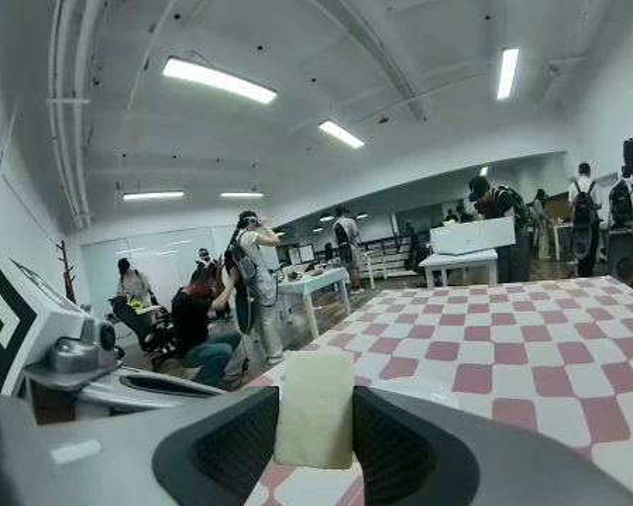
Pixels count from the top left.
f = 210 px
> Determine whether the food near (315, 392) is positioned at a distance of less than 0.06 metres from the camera. Yes or no?
no
> How much distance separates the camera from the surface at (167, 326)?
2.59 metres
> Could you estimate how much farther the surface at (401, 202) is from the camera than the surface at (509, 230)?
3.75 metres
> which of the surface at (370, 336) and the surface at (308, 199) does the camera see from farther away
the surface at (308, 199)
